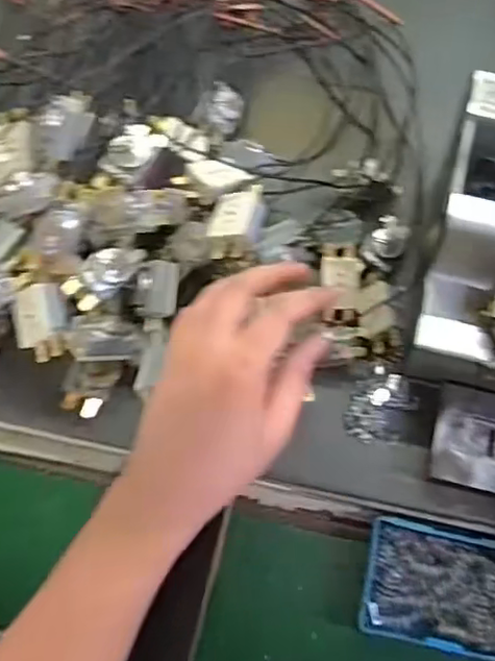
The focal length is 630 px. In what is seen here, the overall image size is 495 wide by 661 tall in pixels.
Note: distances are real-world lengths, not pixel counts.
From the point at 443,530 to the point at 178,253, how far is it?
0.879ft

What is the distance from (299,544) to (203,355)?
19.8cm

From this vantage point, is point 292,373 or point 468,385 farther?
point 468,385

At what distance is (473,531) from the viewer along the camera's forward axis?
45.0 centimetres

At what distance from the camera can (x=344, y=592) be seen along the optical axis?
466mm

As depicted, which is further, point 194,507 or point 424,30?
point 424,30

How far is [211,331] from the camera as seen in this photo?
0.357m

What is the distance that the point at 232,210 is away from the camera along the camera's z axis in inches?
16.85

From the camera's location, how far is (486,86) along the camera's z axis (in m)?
0.368

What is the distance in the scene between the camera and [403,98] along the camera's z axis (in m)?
0.492

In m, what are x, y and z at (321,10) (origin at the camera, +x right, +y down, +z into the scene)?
(0.072, -0.307, 0.554)

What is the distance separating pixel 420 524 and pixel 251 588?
0.411 ft

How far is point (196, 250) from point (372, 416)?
17.5 centimetres

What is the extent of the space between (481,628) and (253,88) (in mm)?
455

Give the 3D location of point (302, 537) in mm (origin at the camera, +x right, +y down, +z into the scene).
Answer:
(45, 143, 477)

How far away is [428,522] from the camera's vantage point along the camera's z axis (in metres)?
0.455

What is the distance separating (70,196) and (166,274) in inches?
3.30

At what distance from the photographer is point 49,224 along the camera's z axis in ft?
1.416

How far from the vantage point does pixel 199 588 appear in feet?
1.552

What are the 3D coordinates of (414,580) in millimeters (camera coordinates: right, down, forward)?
(118, 165, 448)

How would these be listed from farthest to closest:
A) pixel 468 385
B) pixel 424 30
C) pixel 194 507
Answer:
1. pixel 424 30
2. pixel 468 385
3. pixel 194 507

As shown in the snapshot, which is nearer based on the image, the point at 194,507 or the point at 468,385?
the point at 194,507

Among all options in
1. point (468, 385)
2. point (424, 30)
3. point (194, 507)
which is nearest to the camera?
point (194, 507)
